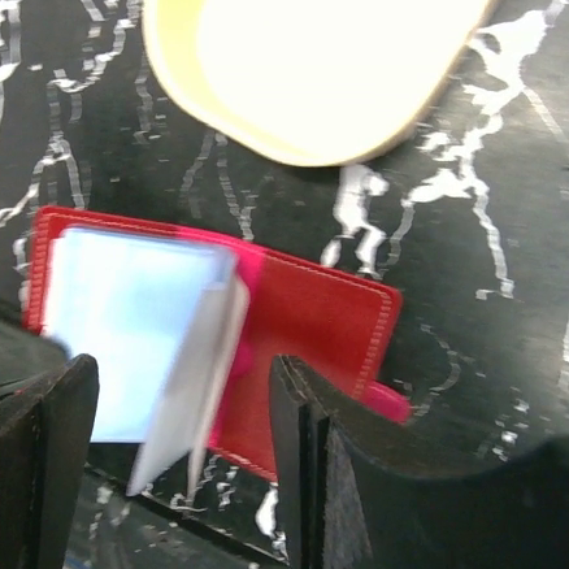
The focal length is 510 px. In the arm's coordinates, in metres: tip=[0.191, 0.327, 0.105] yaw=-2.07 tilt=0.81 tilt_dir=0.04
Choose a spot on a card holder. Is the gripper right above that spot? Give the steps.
Card holder: pixel (329, 317)
Going straight down, the gripper lands at: (278, 309)
Offset right in the image ≈ 0.022 m
Offset up in the image ≈ -0.001 m
Image right, in the arm's axes = (cos(yaw), sin(yaw)) = (cos(-2.07), sin(-2.07)) = (-0.479, -0.878)
Image up, in the arm's axes = (-sin(yaw), cos(yaw)) = (0.878, -0.479)
Move = offset right × image right + offset up × image up = 0.022 × (-0.479, -0.878) + (-0.001) × (0.878, -0.479) = (-0.011, -0.019) m
Target = tip + move = (0.191, 0.327) + (-0.011, -0.019) = (0.180, 0.308) m
Distance to move = √((-0.011)² + (-0.019)²) = 0.022 m
Lined up (within 0.02 m)? 0.022 ≥ 0.02, so no
